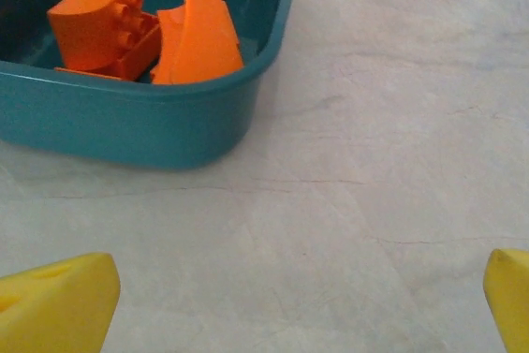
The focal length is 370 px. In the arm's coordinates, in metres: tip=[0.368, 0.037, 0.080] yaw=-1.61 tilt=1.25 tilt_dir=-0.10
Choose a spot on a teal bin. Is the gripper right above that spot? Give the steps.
Teal bin: pixel (138, 124)
Where the gripper would land: (271, 347)
Error right in the picture ≈ -0.062 m
Error up in the picture ≈ 0.067 m
Picture right, in the arm's axes = (cos(yaw), sin(yaw)) = (cos(-1.61), sin(-1.61)) = (-0.039, -0.999)
Picture up, in the arm's axes = (-sin(yaw), cos(yaw)) = (0.999, -0.039)
Move = error right · picture right + error up · picture up = -0.062 · (-0.039, -0.999) + 0.067 · (0.999, -0.039) = (0.069, 0.059) m
New position = tip + move = (0.368, 0.037) + (0.069, 0.059) = (0.437, 0.096) m
Distance to move = √(0.069² + 0.059²) = 0.091 m
Lined up (within 0.02 m)? 0.091 ≥ 0.02, so no
